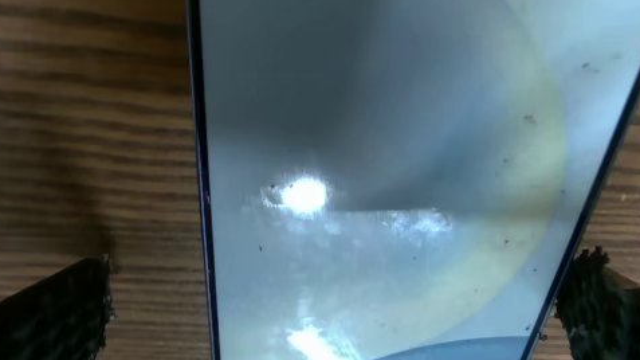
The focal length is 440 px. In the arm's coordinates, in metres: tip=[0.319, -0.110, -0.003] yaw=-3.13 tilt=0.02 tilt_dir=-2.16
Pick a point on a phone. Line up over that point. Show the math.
Phone: pixel (428, 23)
Going straight down, the gripper lands at: (320, 270)
Error right in the picture ~ 0.019 m
Error up in the picture ~ 0.056 m
Picture right, in the arm's axes = (cos(yaw), sin(yaw)) = (cos(-3.13), sin(-3.13)) = (-1.000, -0.012)
Picture up, in the arm's axes = (-sin(yaw), cos(yaw)) = (0.012, -1.000)
Move = error right * picture right + error up * picture up = 0.019 * (-1.000, -0.012) + 0.056 * (0.012, -1.000) = (-0.018, -0.056) m
New position = tip + move = (0.319, -0.110) + (-0.018, -0.056) = (0.301, -0.166) m
Distance to move = sqrt((-0.018)**2 + (-0.056)**2) = 0.059 m
Lined up already (within 0.02 m)? 0.059 >= 0.02, so no
